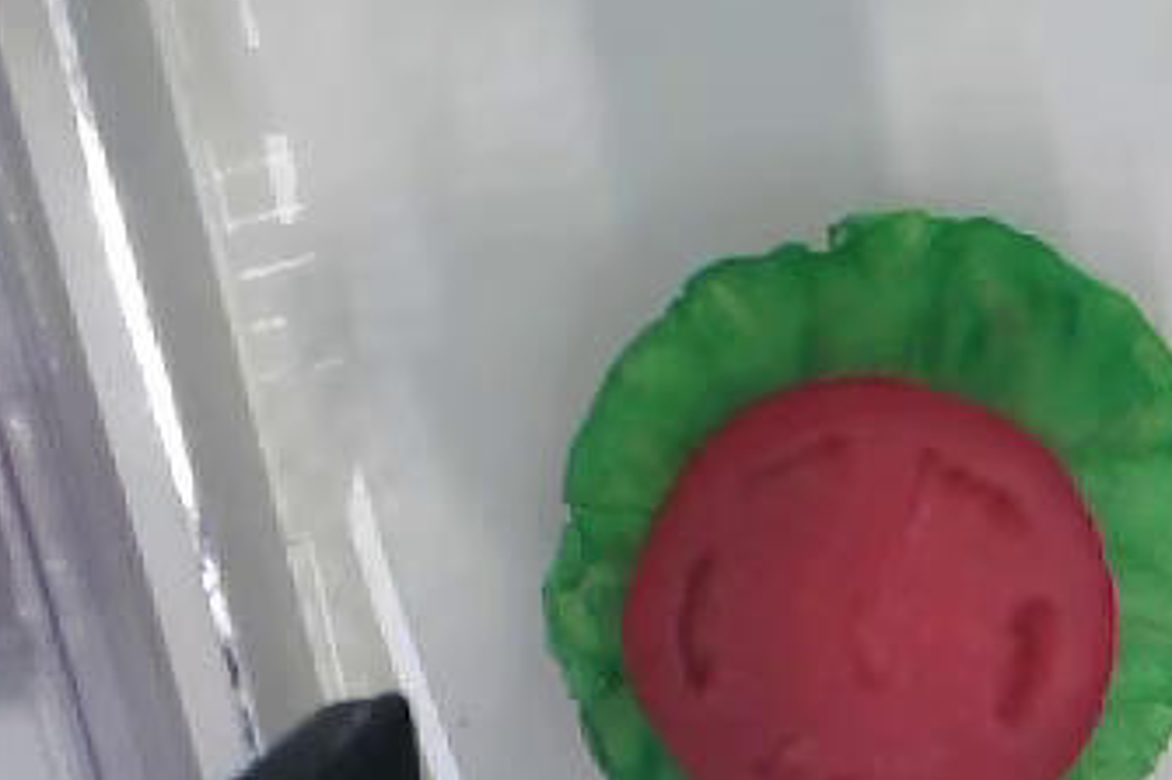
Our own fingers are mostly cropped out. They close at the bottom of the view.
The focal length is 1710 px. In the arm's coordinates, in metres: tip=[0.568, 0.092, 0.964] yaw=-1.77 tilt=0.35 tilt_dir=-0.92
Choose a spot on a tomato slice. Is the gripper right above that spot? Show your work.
Tomato slice: at (869, 613)
Spot straight below the gripper: (587, 438)
Error right in the picture ≈ 0.045 m
Error up in the picture ≈ -0.031 m
Picture right, in the arm's axes = (cos(yaw), sin(yaw)) = (cos(-1.77), sin(-1.77)) = (-0.198, -0.980)
Picture up, in the arm's axes = (-sin(yaw), cos(yaw)) = (0.980, -0.198)
Move = error right · picture right + error up · picture up = 0.045 · (-0.198, -0.980) + (-0.031) · (0.980, -0.198) = (-0.039, -0.038) m
Target = tip + move = (0.568, 0.092) + (-0.039, -0.038) = (0.529, 0.054) m
Length of the move = √((-0.039)² + (-0.038)²) = 0.054 m
Lined up (within 0.02 m)? 0.054 ≥ 0.02, so no
